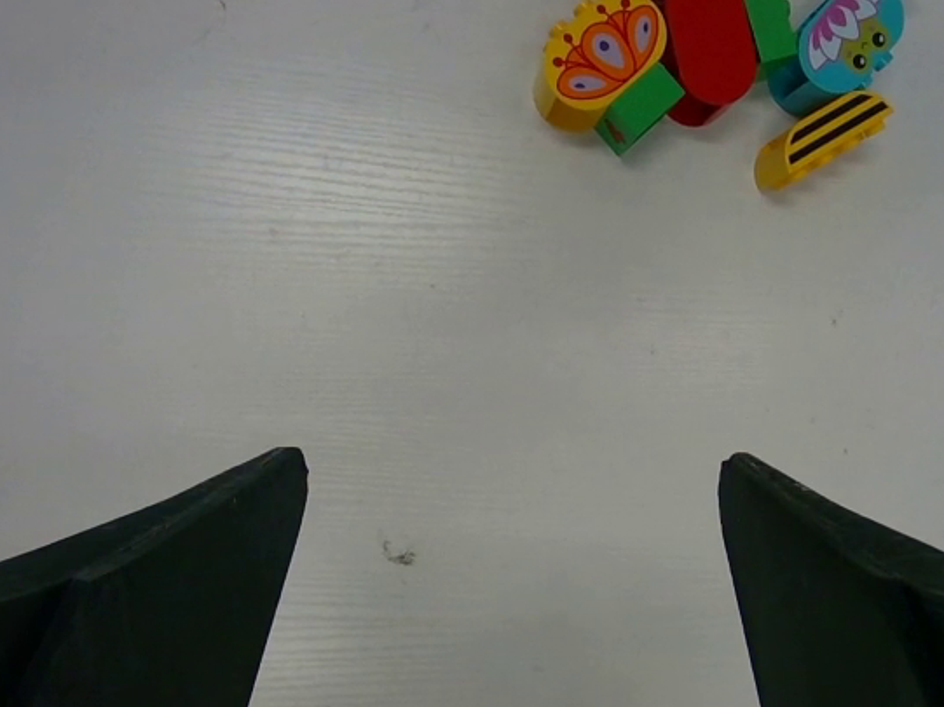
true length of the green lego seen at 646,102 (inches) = 1.6
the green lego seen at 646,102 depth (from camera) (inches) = 12.0
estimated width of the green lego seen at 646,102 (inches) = 0.8
